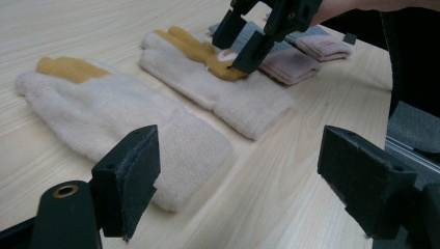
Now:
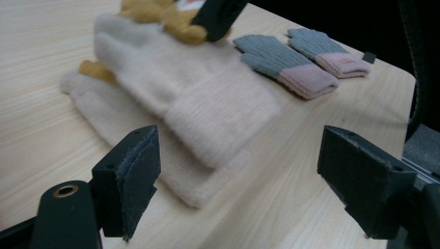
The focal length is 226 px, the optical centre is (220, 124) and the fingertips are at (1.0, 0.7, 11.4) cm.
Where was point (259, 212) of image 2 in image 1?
[242, 208]
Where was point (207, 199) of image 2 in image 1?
[183, 202]
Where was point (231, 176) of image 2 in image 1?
[210, 174]
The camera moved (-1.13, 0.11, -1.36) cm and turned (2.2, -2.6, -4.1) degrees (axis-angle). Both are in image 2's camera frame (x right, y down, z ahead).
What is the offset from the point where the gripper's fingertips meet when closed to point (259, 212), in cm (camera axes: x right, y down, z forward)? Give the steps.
Same point in image 1: (242, 208)
Lens distortion: small
With the camera's turn undone = (242, 208) rotated by (-2.2, 2.6, 4.1) degrees = (246, 220)
Shift in x = 246 - 259 = -13 px
Pixels from centre = 246 - 220 = 26 px
Depth = (focal length * move right - pixels from centre * move ahead) / shift = (226 * (-1.13) - 26 * (-1.36)) / (-13) = (-255.38 - (-35.36)) / (-13) = -220.02 / (-13) = 16.9 cm
Right of the camera = (x - centre x) * depth / focal length = (259 - 220) * 16.9 / 226 = 2.9 cm
Down from the camera = (y - centre y) * depth / focal length = (212 - 124) * 16.9 / 226 = 6.6 cm
Offset = (right, down, depth) - fingertips = (2.9, 6.6, 16.9) - (1.0, 0.7, 11.4) = (1.9, 5.9, 5.5) cm
Would closing now pinch that exact spot? no
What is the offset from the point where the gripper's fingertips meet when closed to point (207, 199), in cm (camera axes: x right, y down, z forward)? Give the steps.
Same point in image 1: (183, 202)
Lens distortion: small
With the camera's turn undone = (183, 202) rotated by (-2.2, 2.6, 4.1) degrees = (187, 209)
Shift in x = 187 - 207 = -20 px
Pixels from centre = 187 - 220 = -33 px
Depth = (focal length * move right - pixels from centre * move ahead) / shift = (226 * (-1.13) - (-33) * (-1.36)) / (-20) = (-255.38 - 44.88) / (-20) = -300.26 / (-20) = 15.0 cm
Right of the camera = (x - centre x) * depth / focal length = (207 - 220) * 15.0 / 226 = -0.9 cm
Down from the camera = (y - centre y) * depth / focal length = (199 - 124) * 15.0 / 226 = 5.0 cm
Offset = (right, down, depth) - fingertips = (-0.9, 5.0, 15.0) - (1.0, 0.7, 11.4) = (-1.9, 4.3, 3.6) cm
Would closing now pinch that exact spot? no
